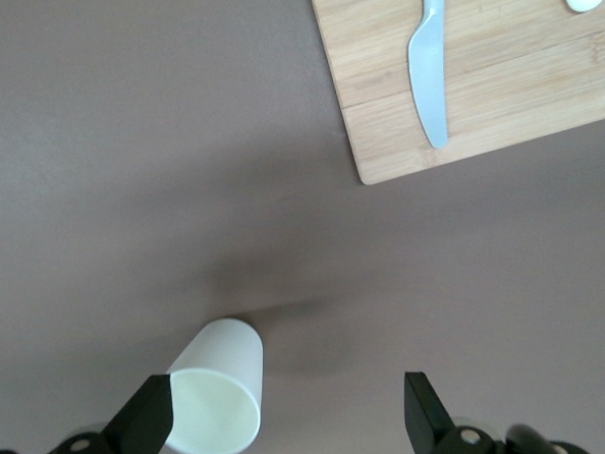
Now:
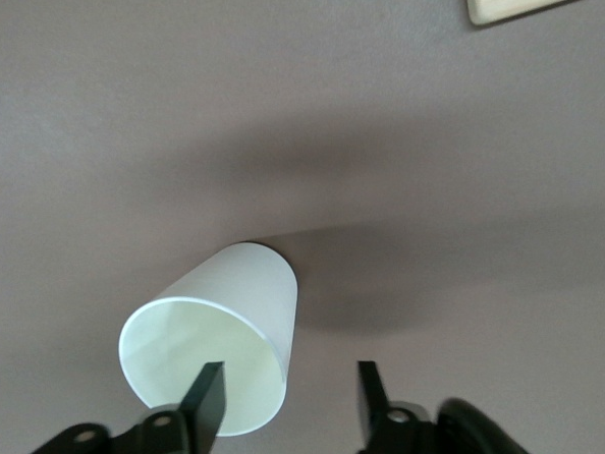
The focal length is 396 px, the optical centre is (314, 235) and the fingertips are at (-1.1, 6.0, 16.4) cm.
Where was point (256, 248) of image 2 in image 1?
[232, 323]
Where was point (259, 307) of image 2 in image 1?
[240, 369]
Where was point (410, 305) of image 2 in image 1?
[342, 353]
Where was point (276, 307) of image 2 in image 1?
[251, 366]
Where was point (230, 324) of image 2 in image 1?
[221, 382]
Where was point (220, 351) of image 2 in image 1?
[211, 400]
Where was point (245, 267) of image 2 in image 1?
[227, 339]
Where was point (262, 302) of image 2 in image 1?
[241, 365]
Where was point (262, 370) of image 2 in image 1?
[242, 409]
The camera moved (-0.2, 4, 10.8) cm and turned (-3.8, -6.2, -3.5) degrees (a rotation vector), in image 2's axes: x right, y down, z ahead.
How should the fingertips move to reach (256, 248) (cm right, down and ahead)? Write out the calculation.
In image 1: (232, 323)
Lens distortion: small
With the camera's turn undone = (232, 323) rotated by (3.8, 6.2, 3.5) degrees = (272, 291)
Parallax in y = 291 − 248 = 43 px
Pixels from centre = 291 − 235 = 56 px
Depth = (focal length × move down − pixels from centre × move ahead) / parallax = (396 × 4 − 56 × 10.8) / 43 = (1584 − 604.8) / 43 = 979.2 / 43 = 22.8 cm
Right of the camera = (x − centre x) × depth / focal length = (256 − 314) × 22.8 / 396 = -3.3 cm
Down from the camera = (y − centre y) × depth / focal length = (248 − 235) × 22.8 / 396 = 0.7 cm
From the fingertips = (right, down, depth) − fingertips = (-3.3, 0.7, 22.8) − (-1.1, 6.0, 16.4) = (-2.2, -5.3, 6.4) cm
Between the fingers? no
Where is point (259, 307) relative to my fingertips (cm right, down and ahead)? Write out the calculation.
In image 1: (240, 369)
Lens distortion: small
With the camera's turn undone = (240, 369) rotated by (3.8, 6.2, 3.5) degrees = (278, 335)
Parallax in y = 335 − 307 = 28 px
Pixels from centre = 335 − 235 = 100 px
Depth = (focal length × move down − pixels from centre × move ahead) / parallax = (396 × 4 − 100 × 10.8) / 28 = (1584 − 1080) / 28 = 504 / 28 = 18.0 cm
Right of the camera = (x − centre x) × depth / focal length = (259 − 314) × 18.0 / 396 = -2.5 cm
Down from the camera = (y − centre y) × depth / focal length = (307 − 235) × 18.0 / 396 = 3.3 cm
From the fingertips = (right, down, depth) − fingertips = (-2.5, 3.3, 18.0) − (-1.1, 6.0, 16.4) = (-1.4, -2.7, 1.6) cm
Between the fingers? no
